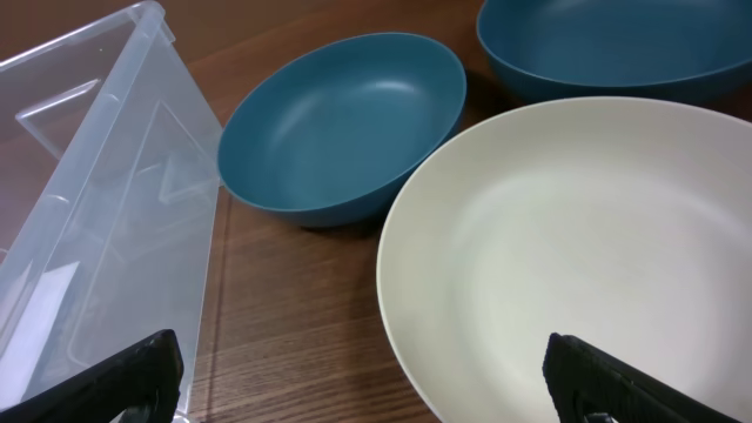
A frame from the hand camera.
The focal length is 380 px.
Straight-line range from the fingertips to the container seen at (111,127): 7.8 inches.
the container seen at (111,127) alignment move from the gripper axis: Left by 5.6 inches and up by 1.0 inches.
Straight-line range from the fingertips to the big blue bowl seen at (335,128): 11.0 inches.
